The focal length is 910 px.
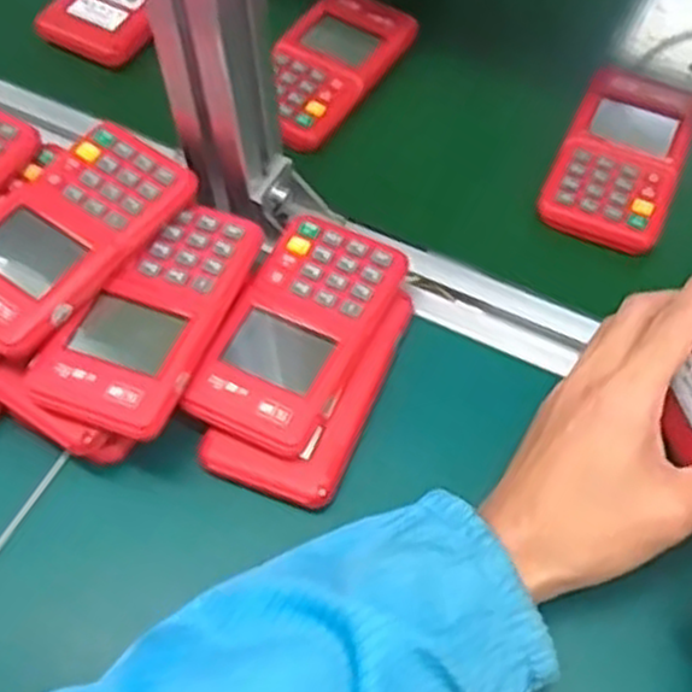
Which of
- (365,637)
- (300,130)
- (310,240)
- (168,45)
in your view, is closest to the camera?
(365,637)

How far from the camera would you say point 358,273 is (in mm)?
472

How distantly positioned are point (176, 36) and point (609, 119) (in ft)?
1.824

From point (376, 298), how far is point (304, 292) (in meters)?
0.037

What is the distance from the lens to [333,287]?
0.469 meters

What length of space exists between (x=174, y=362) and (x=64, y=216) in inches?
3.75

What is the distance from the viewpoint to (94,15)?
61.2cm

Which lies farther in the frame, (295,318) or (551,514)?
(295,318)

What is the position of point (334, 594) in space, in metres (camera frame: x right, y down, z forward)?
(-0.005, 0.100, 0.363)

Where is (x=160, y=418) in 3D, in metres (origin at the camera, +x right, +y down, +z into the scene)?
(-0.084, 0.033, 0.419)

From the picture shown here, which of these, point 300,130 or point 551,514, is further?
point 300,130

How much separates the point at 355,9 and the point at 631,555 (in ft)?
1.314

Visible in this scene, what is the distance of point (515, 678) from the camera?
1.196 feet

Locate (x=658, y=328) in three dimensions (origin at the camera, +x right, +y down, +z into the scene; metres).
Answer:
(0.136, -0.008, 0.394)

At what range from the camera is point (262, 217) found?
499 millimetres

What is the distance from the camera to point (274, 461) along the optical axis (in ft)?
1.407

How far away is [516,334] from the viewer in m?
0.505

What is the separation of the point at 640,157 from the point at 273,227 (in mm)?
224

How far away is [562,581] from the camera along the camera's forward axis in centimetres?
37.2

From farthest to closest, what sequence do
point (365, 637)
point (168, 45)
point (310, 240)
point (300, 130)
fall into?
1. point (300, 130)
2. point (310, 240)
3. point (168, 45)
4. point (365, 637)

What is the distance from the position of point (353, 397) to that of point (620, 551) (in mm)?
150

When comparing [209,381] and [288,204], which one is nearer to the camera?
[209,381]

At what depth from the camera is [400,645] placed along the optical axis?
1.136ft
